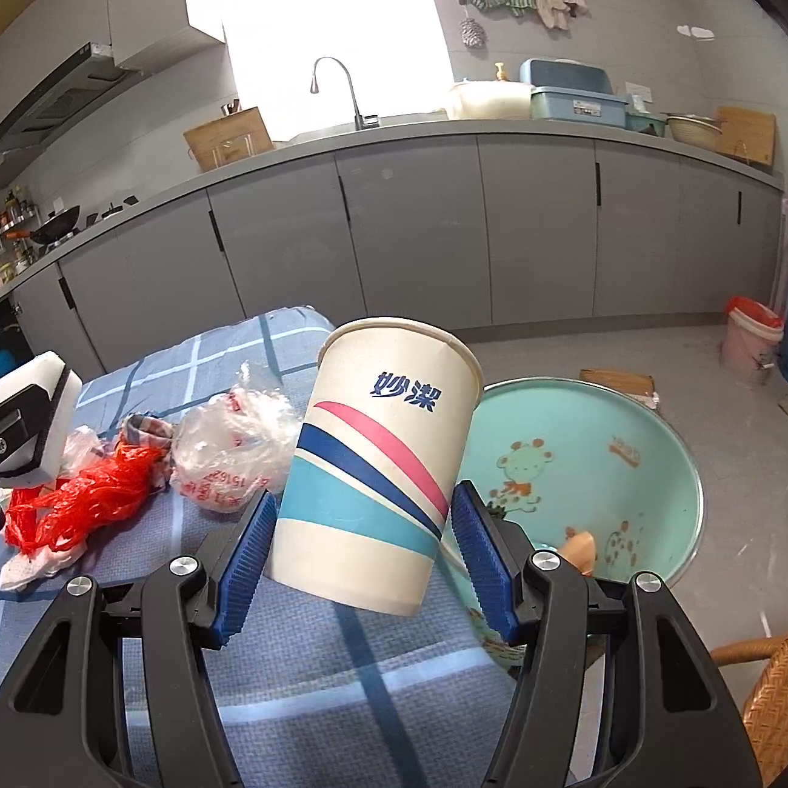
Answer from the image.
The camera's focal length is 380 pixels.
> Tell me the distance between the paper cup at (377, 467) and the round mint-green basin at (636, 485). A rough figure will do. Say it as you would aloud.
Thirty centimetres.
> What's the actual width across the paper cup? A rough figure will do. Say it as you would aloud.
Five centimetres.
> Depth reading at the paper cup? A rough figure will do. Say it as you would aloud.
Ten centimetres.
